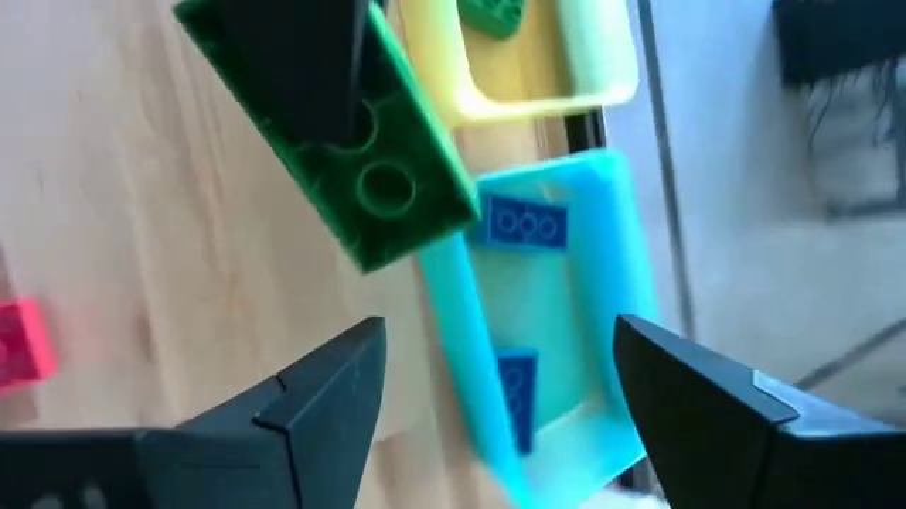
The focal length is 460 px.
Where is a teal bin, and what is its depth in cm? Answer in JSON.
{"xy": [517, 297], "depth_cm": 31.9}
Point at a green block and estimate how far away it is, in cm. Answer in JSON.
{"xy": [401, 217], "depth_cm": 10.7}
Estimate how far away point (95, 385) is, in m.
0.201
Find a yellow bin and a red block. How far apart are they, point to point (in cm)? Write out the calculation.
Yellow bin: at (552, 71), depth ≈ 33.8 cm
Red block: at (26, 355), depth ≈ 17.9 cm
Offset across the image ≈ 29.7 cm
Depth offset = 33.8 − 17.9 = 15.9 cm
Total distance = √(offset across the image² + depth offset²) = √(29.7² + 15.9²) = 33.7 cm
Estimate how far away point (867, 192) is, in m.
2.703
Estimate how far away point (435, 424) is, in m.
0.287
